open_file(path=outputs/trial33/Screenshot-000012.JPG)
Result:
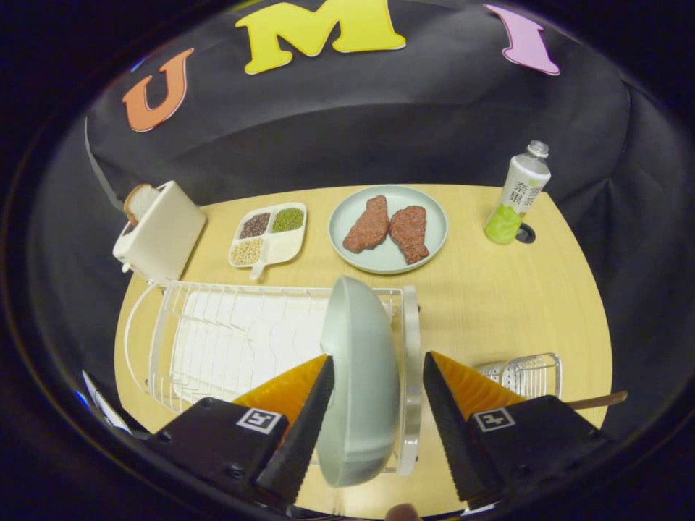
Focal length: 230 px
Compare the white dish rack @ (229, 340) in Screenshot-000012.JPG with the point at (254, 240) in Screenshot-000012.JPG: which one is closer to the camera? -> white dish rack @ (229, 340) in Screenshot-000012.JPG
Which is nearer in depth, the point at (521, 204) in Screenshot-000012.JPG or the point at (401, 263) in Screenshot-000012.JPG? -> point at (521, 204) in Screenshot-000012.JPG
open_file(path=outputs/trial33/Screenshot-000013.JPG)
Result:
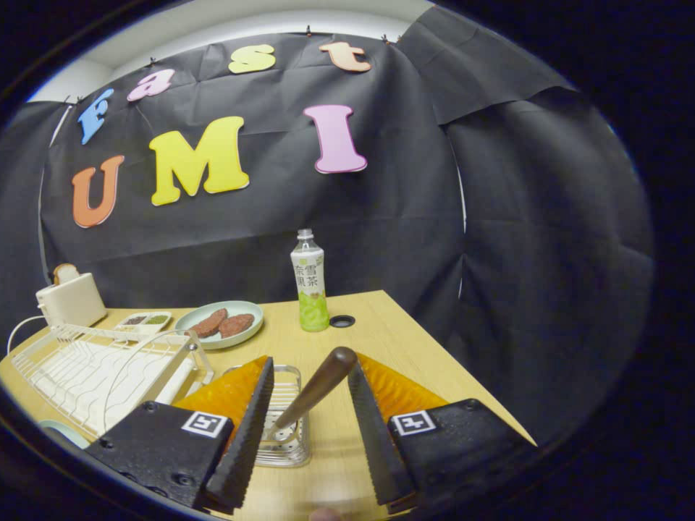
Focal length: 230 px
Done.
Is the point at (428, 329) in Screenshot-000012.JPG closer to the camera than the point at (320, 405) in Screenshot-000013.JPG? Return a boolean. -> false
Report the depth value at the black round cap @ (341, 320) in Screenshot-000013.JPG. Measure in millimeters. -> 470
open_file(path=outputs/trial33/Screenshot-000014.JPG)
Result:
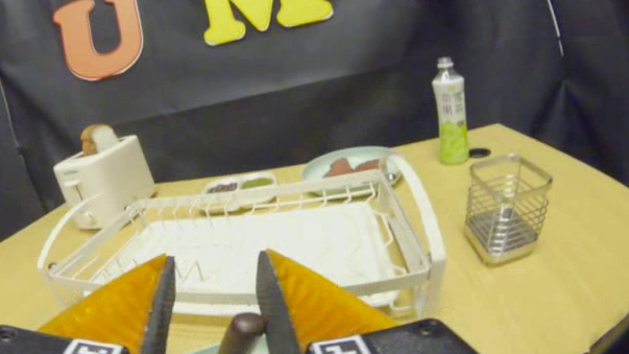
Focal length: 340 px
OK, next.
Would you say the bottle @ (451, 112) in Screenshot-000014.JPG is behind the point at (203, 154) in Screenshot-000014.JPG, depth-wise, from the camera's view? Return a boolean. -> false
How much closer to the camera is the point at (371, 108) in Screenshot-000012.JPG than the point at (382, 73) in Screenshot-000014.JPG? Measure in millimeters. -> 431
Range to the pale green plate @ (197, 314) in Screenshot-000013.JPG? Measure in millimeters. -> 473
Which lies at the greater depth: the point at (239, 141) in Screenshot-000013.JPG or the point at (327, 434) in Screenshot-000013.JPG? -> point at (239, 141) in Screenshot-000013.JPG
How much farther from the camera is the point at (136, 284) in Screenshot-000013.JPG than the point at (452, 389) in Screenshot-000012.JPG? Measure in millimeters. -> 483
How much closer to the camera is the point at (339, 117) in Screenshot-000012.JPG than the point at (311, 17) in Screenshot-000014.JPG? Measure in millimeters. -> 347
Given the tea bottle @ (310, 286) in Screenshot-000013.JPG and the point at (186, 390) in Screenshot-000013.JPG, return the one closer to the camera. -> point at (186, 390) in Screenshot-000013.JPG
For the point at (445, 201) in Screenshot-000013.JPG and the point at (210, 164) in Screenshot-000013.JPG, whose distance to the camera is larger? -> point at (445, 201) in Screenshot-000013.JPG
